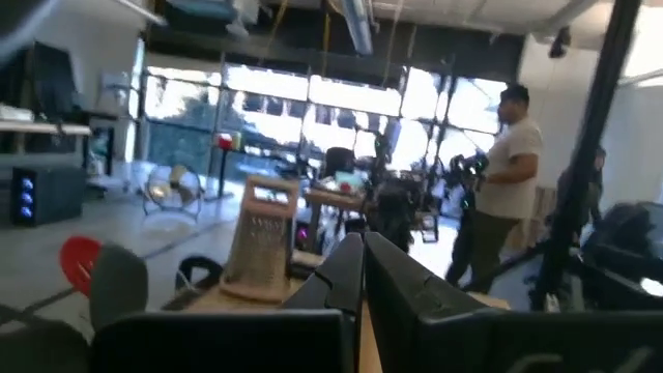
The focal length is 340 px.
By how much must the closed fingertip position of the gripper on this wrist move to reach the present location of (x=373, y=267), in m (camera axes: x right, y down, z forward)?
(0.000, 0.001, -0.025)

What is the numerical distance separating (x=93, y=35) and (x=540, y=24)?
5276mm

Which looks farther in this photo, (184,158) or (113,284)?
(184,158)

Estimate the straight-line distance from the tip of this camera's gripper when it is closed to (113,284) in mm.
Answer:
372

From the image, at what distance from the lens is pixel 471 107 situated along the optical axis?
4102 mm

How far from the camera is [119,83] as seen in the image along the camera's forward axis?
3.878 meters

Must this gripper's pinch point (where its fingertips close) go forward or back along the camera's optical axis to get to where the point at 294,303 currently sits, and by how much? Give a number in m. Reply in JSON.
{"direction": "back", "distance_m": 0.048}

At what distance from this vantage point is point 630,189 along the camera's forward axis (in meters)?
3.566

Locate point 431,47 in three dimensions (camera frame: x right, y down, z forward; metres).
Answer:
(1.235, -1.801, 4.218)

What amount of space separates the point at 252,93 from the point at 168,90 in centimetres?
120.3

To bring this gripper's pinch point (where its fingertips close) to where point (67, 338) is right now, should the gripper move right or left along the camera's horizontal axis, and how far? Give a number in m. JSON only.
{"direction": "left", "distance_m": 0.286}

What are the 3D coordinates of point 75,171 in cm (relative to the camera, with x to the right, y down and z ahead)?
(-235.9, -16.8, 303.1)

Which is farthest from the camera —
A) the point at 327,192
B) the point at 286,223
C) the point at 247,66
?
the point at 247,66

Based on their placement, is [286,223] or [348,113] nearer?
[286,223]

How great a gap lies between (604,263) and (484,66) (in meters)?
2.885

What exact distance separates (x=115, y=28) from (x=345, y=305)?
17.814ft

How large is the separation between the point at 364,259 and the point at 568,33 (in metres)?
4.824

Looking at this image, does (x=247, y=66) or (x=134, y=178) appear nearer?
(x=134, y=178)

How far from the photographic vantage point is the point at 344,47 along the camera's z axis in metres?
4.375

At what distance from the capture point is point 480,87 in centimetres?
407.2

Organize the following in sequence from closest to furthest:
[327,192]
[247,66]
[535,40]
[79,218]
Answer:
[327,192], [79,218], [535,40], [247,66]

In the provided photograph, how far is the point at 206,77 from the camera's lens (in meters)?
4.549

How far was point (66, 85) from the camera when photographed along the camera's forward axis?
3518 mm

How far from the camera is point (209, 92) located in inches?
178.74

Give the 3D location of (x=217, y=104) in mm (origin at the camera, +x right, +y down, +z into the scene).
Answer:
(-1579, -1161, 4534)

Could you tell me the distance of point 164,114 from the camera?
463.5 cm

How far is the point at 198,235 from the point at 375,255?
11.483ft
